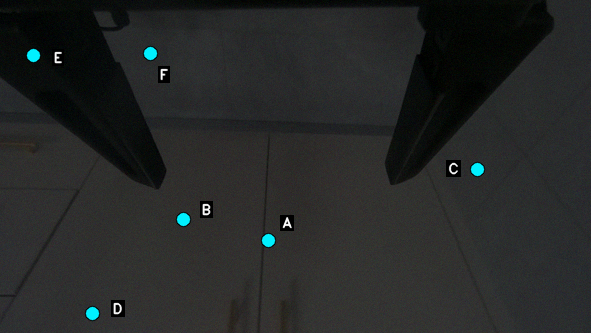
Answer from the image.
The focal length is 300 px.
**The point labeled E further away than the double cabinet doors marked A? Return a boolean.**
False

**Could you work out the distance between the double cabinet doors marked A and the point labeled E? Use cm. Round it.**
55 cm.

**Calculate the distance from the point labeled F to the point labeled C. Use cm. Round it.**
81 cm.

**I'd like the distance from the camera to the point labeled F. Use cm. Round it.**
74 cm.

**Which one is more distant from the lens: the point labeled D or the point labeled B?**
The point labeled B.

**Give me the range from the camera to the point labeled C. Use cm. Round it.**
60 cm.

